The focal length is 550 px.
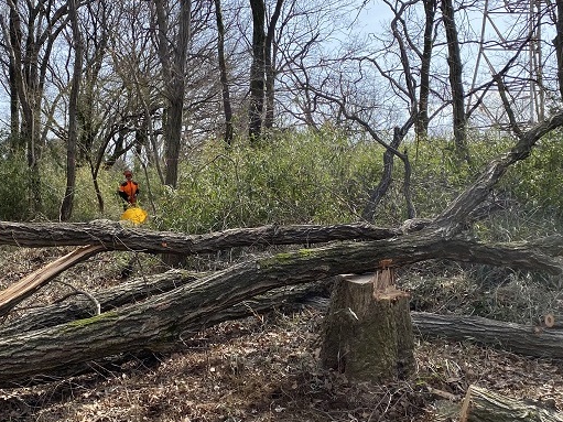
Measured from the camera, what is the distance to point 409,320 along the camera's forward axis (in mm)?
3831

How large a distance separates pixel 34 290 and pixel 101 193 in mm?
8986

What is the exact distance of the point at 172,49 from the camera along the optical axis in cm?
988

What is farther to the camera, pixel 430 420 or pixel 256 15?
pixel 256 15

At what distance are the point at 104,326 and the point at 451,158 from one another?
5132mm

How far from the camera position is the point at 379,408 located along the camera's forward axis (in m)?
3.48

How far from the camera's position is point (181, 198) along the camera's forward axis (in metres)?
7.27

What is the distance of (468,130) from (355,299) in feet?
15.5

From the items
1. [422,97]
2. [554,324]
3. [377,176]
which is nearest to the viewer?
[554,324]

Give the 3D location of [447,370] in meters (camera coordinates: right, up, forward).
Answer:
(1.12, -1.08, 3.89)

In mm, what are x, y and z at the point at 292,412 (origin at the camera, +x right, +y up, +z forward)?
(62, -1256, 3481)

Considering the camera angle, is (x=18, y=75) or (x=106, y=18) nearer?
(x=18, y=75)

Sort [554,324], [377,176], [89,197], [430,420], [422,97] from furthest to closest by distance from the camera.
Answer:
1. [89,197]
2. [422,97]
3. [377,176]
4. [554,324]
5. [430,420]

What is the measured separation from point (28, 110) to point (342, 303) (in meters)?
11.4

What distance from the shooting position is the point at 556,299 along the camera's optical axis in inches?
190

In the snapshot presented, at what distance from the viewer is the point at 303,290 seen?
501 centimetres

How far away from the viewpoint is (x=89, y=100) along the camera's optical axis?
13.4 metres

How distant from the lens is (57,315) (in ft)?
14.0

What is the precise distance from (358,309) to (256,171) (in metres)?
3.47

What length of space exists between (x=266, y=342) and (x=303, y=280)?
603 millimetres

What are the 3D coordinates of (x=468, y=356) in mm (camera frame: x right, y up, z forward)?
(1347, -1052, 4171)

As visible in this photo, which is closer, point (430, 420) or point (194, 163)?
point (430, 420)

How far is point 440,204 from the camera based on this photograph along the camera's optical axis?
6521 mm
